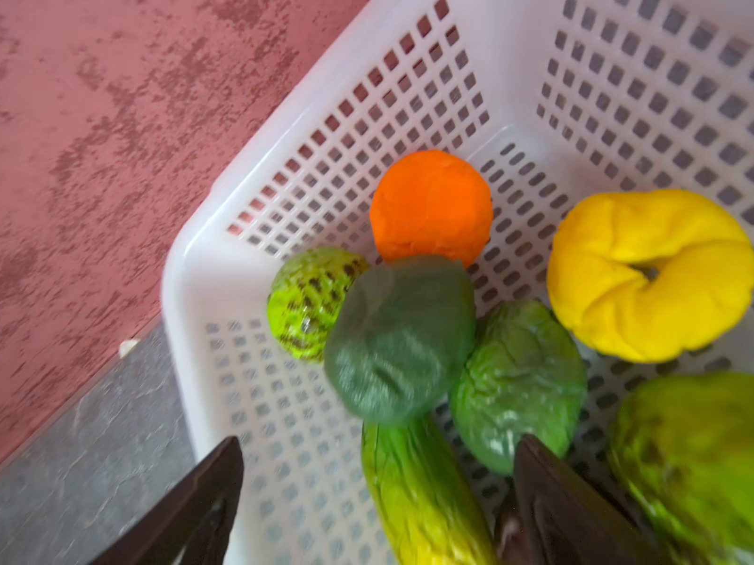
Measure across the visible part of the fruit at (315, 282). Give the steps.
True size ≈ 6.3 cm
Edge pixels: (283, 347), (334, 247)
Size in the image = √((334 − 283)² + (347 − 247)²) = 112 px
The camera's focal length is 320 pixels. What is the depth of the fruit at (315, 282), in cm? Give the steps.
Distance = focal length × true size / size in the image = 320 × 6.3 / 112 = 18.0 cm
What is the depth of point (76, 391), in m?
0.418
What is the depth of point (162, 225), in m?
0.293
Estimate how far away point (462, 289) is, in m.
0.146
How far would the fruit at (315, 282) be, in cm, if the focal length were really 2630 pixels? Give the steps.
Distance = focal length × true size / size in the image = 2630 × 6.3 / 112 = 147.9 cm
